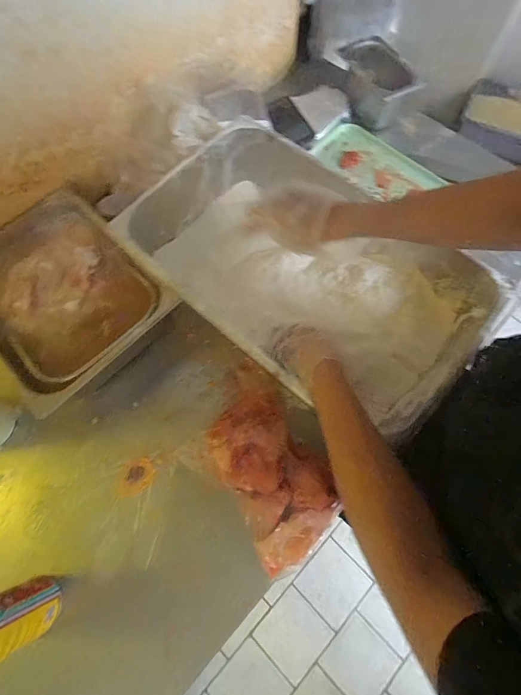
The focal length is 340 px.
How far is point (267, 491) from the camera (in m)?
0.457
